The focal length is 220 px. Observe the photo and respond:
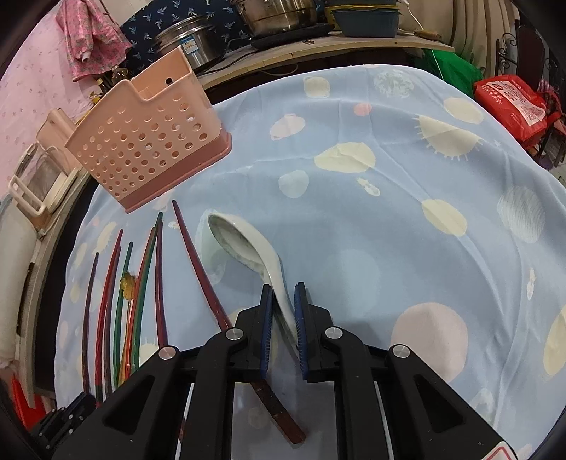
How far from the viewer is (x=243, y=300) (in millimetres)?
136

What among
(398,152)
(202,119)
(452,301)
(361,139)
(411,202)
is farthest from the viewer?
(202,119)

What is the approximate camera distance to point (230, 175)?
194 millimetres

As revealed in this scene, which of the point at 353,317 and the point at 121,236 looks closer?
the point at 353,317

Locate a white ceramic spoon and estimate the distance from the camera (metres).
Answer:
[244,248], 0.148 metres

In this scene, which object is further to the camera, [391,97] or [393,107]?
[391,97]

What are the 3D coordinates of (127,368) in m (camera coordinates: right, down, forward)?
(-0.136, 0.113, 0.127)

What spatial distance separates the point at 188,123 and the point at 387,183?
7.89 inches

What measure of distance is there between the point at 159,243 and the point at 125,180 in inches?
4.57

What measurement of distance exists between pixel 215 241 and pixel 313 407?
136 millimetres

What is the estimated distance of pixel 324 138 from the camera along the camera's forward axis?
195 mm

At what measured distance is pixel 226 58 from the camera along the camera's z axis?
652mm

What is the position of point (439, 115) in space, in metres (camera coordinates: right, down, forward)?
(0.162, -0.128, 0.160)

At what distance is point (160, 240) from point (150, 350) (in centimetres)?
10.6

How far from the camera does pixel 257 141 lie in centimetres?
22.8

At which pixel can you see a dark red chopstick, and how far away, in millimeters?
(202, 269), 157 millimeters

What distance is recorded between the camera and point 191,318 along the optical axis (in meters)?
0.14

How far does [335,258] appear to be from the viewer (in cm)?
13.0

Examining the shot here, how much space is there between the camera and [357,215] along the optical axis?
5.27 inches
